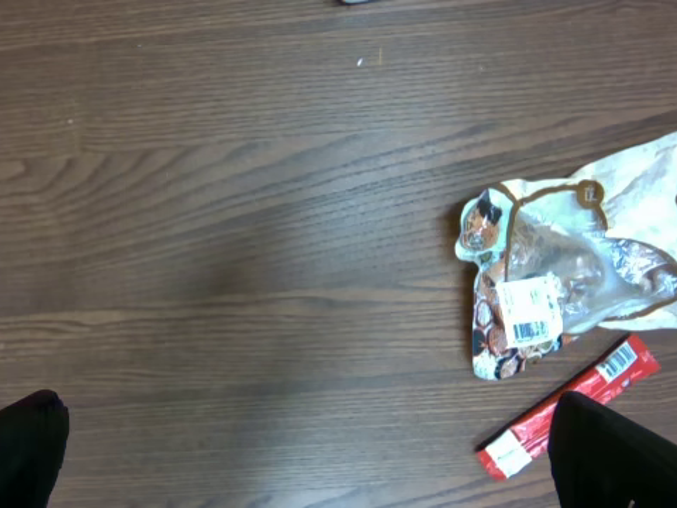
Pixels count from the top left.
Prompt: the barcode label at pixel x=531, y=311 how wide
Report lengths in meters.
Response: 0.04

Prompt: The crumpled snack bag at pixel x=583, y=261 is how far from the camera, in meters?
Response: 0.34

